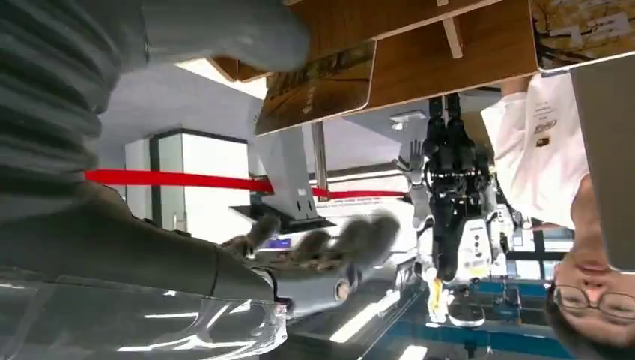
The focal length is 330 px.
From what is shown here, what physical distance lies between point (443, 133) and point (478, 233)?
0.637m

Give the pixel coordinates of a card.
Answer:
[319,85]

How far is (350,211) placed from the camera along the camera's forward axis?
7708mm

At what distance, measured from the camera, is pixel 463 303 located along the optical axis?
2.001 m

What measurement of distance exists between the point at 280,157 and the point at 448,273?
1201 millimetres

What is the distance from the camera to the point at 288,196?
1429mm

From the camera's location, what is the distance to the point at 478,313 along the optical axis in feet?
6.514

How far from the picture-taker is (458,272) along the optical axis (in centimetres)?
187.1

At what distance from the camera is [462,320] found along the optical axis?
196.4 cm

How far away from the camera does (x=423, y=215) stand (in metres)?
1.886

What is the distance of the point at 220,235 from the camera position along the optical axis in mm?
3560

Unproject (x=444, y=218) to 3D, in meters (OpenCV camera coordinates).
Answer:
(0.753, 0.215, 1.922)

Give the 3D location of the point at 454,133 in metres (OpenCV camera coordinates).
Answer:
(0.858, -0.302, 2.020)
